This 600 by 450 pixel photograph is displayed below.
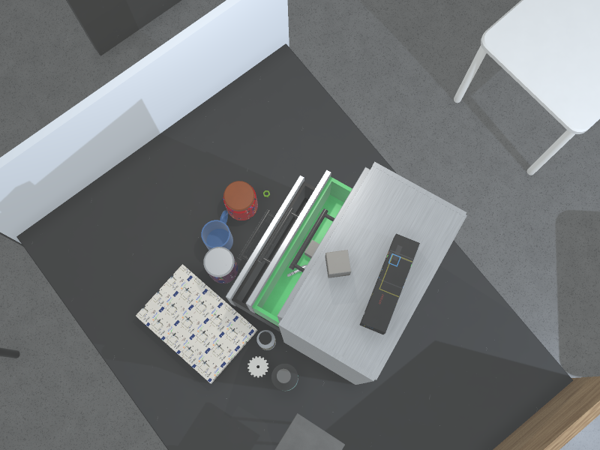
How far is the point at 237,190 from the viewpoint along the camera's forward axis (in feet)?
5.829

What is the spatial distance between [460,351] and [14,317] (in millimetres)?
1577

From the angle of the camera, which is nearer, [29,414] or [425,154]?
[29,414]

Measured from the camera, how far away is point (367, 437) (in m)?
1.739

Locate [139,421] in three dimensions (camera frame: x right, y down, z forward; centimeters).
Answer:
(-54.3, 66.2, 244.4)

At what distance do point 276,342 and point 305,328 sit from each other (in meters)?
0.464

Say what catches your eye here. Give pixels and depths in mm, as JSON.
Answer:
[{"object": "book", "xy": [196, 323], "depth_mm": 1777}, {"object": "jar", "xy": [240, 200], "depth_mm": 1771}]

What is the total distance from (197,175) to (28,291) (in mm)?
1017

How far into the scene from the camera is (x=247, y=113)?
6.335 ft

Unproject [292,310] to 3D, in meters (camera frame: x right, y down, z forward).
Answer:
(-0.013, 0.159, 1.352)

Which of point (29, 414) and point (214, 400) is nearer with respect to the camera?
point (214, 400)

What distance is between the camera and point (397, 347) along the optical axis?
1788 mm

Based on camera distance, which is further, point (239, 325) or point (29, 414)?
point (29, 414)

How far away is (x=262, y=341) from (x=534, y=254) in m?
1.288

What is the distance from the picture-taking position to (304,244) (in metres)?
1.456

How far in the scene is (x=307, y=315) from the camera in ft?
4.427

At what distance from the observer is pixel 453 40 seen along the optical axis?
9.072 ft

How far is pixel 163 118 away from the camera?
6.102ft
